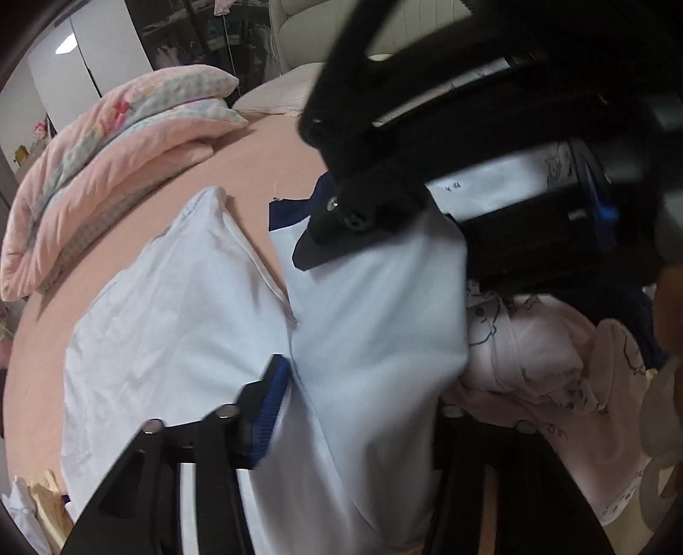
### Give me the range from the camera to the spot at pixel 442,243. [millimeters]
71 mm.

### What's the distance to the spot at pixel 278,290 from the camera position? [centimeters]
20.4 cm.

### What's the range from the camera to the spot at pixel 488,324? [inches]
3.6 in.

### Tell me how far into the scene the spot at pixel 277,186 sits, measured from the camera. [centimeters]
32.9 cm.

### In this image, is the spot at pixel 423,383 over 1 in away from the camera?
Yep.

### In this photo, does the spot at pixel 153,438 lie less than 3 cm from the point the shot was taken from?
Nope.

